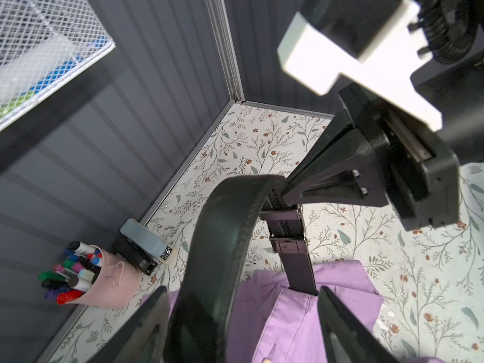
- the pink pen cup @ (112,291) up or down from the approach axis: down
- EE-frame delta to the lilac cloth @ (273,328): right by 4 centimetres; down by 16 centimetres; forward by 8 centimetres
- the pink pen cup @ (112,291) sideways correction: left by 25 centimetres
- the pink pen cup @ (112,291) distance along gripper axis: 20 centimetres
